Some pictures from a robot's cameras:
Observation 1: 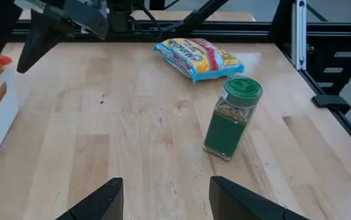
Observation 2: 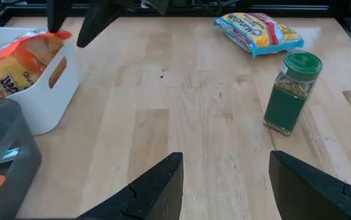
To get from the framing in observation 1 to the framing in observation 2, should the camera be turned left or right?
Left

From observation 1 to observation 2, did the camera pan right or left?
Left

